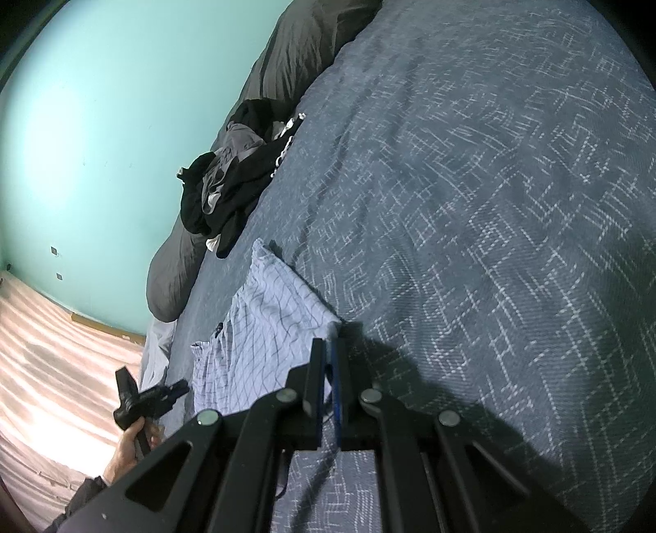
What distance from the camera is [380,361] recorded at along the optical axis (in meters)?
0.122

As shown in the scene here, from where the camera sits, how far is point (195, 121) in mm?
826

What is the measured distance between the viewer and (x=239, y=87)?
2.505ft

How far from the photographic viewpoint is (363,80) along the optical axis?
0.277 meters

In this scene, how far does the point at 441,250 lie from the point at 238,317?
9.50 inches

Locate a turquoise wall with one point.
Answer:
(90, 123)

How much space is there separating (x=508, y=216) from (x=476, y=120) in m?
0.074

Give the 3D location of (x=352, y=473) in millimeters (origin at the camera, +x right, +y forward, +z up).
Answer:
(13, 105, -102)

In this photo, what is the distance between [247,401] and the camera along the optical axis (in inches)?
7.88

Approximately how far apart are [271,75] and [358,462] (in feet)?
2.890

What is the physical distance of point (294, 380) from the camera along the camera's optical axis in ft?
0.299

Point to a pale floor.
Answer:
(49, 361)

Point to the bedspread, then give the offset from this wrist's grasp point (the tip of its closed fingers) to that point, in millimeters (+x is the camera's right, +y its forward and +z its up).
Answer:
(492, 205), offset (73, -38, 71)

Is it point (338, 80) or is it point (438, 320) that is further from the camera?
point (338, 80)

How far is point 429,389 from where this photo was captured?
0.093 metres

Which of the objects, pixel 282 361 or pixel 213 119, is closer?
pixel 282 361

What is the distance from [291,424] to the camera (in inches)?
2.76

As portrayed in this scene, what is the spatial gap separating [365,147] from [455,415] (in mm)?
210

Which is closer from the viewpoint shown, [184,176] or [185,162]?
[184,176]

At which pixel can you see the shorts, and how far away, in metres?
(271, 324), 0.210 metres

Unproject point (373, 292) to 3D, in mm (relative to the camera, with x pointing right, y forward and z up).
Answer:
(27, 143, -6)
